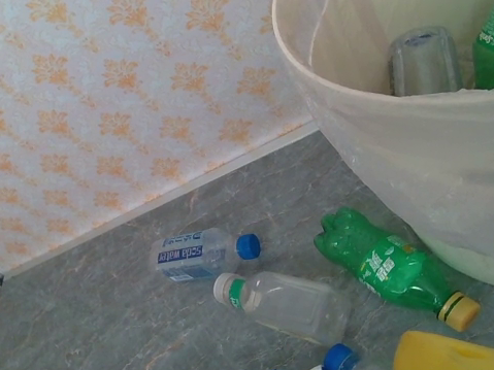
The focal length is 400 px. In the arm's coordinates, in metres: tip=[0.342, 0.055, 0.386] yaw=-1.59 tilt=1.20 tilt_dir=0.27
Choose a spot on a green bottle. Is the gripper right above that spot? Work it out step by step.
Green bottle: pixel (384, 269)
Where the gripper would land: below the image
Offset right in the image ~ -0.003 m
Offset up in the image ~ 0.149 m
Image right, in the arm's axes = (cos(yaw), sin(yaw)) = (cos(-1.59), sin(-1.59)) = (-0.019, -1.000)
Image up, in the arm's axes = (-sin(yaw), cos(yaw)) = (1.000, -0.019)
Move = offset right * image right + offset up * image up = -0.003 * (-0.019, -1.000) + 0.149 * (1.000, -0.019) = (0.149, 0.000) m
New position = tip + move = (0.342, 0.055) + (0.149, 0.000) = (0.491, 0.055) m
Distance to move = sqrt(0.149**2 + 0.000**2) = 0.149 m
Lined up (within 0.02 m)? 0.149 >= 0.02, so no
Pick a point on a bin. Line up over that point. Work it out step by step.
Bin: pixel (394, 150)
Where the gripper would land: below the image
Offset right in the image ~ 0.051 m
Offset up in the image ~ 0.120 m
Image right, in the arm's axes = (cos(yaw), sin(yaw)) = (cos(-1.59), sin(-1.59)) = (-0.019, -1.000)
Image up, in the arm's axes = (-sin(yaw), cos(yaw)) = (1.000, -0.019)
Move = offset right * image right + offset up * image up = 0.051 * (-0.019, -1.000) + 0.120 * (1.000, -0.019) = (0.119, -0.053) m
New position = tip + move = (0.342, 0.055) + (0.119, -0.053) = (0.461, 0.002) m
Distance to move = sqrt(0.119**2 + (-0.053)**2) = 0.130 m
Lined up already (within 0.02 m)? 0.130 >= 0.02, so no
